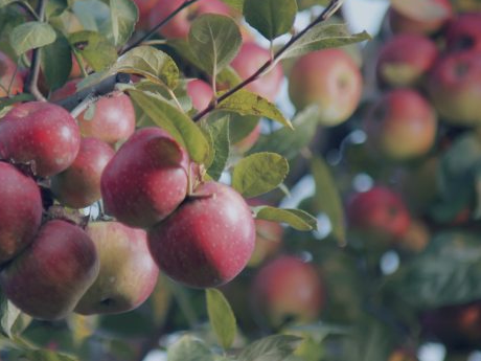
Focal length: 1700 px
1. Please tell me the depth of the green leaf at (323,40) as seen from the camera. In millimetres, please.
1146 millimetres
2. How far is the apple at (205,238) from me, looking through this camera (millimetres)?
1107 millimetres
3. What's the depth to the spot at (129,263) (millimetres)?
1212 millimetres
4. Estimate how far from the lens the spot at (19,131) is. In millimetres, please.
1135 millimetres
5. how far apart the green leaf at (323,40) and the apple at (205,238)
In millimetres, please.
160 millimetres
